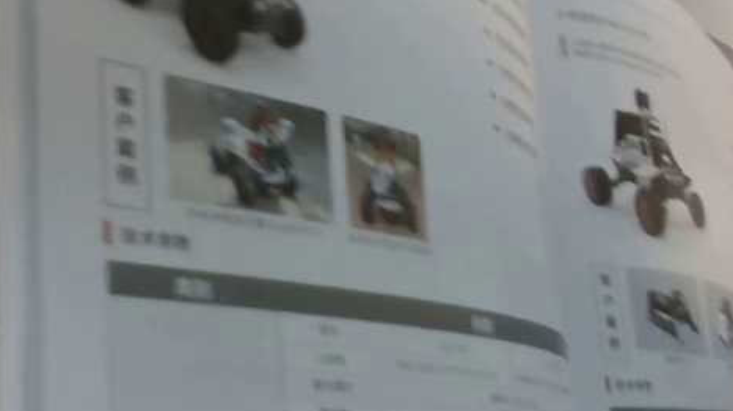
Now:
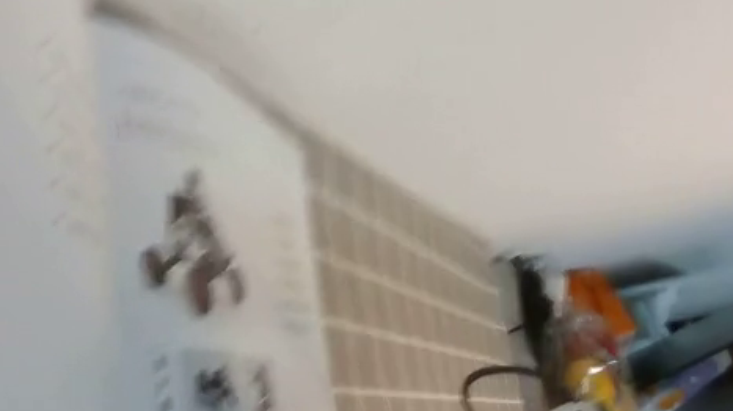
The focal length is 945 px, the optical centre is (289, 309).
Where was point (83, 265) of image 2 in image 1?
[526, 173]
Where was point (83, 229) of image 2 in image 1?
[527, 140]
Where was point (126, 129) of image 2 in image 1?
[571, 50]
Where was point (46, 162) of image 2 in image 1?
[493, 75]
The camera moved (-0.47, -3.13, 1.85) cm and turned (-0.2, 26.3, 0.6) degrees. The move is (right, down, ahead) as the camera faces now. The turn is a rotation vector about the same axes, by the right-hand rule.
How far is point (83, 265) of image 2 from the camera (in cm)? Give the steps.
Same point in image 1: (526, 173)
Lens distortion: small
Without the rotation = (526, 173) rotated by (0.2, -26.3, -0.6) degrees = (83, 170)
Disparity in y = 170 - 265 = -95 px
Pixels from centre = 170 - 309 = -139 px
Depth = (focal length * move down - pixels from centre * move ahead) / disparity = (945 * (-3.13) - (-139) * 1.85) / (-95) = (-2957.85 - (-257.15)) / (-95) = -2700.7 / (-95) = 28.4 cm
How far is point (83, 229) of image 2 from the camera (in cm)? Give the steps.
Same point in image 1: (527, 140)
Lens distortion: small
Without the rotation = (527, 140) rotated by (0.2, -26.3, -0.6) degrees = (84, 138)
Disparity in y = 138 - 229 = -91 px
Pixels from centre = 138 - 309 = -171 px
Depth = (focal length * move down - pixels from centre * move ahead) / disparity = (945 * (-3.13) - (-171) * 1.85) / (-91) = (-2957.85 - (-316.35)) / (-91) = -2641.5 / (-91) = 29.0 cm
